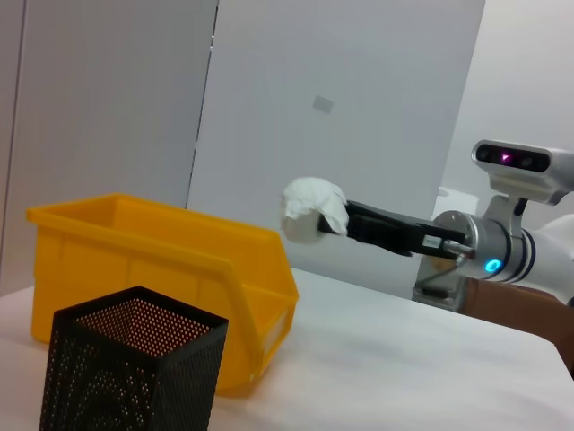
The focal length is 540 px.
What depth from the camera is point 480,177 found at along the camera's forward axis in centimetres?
279.4

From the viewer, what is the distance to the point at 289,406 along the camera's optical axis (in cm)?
46.5

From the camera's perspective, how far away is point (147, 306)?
358 mm

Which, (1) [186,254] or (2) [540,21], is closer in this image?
(1) [186,254]

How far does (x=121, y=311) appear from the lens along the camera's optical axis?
1.147 ft

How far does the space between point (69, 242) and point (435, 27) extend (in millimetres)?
614

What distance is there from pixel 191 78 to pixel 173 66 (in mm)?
60

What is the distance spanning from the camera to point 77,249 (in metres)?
0.45

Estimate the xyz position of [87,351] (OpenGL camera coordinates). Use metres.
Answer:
(-0.101, -0.070, -0.288)

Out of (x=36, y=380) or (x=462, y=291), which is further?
(x=462, y=291)

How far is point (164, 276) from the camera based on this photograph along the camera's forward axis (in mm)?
436

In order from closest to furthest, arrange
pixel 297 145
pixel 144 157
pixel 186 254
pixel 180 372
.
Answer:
1. pixel 180 372
2. pixel 186 254
3. pixel 144 157
4. pixel 297 145

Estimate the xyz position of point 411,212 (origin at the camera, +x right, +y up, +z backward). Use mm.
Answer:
(204, 9, -859)

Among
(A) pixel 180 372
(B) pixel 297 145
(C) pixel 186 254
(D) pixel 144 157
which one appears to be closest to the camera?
(A) pixel 180 372

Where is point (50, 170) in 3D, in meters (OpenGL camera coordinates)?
(-0.246, 0.051, -0.589)

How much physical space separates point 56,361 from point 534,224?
9.329ft

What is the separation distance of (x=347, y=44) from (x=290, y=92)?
0.371 ft

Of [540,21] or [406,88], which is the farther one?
[540,21]

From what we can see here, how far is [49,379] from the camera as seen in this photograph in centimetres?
30.2

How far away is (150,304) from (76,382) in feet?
0.24

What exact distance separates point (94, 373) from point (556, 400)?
50.1 cm

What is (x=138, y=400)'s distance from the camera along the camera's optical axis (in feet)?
0.92

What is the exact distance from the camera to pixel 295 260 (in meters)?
0.91
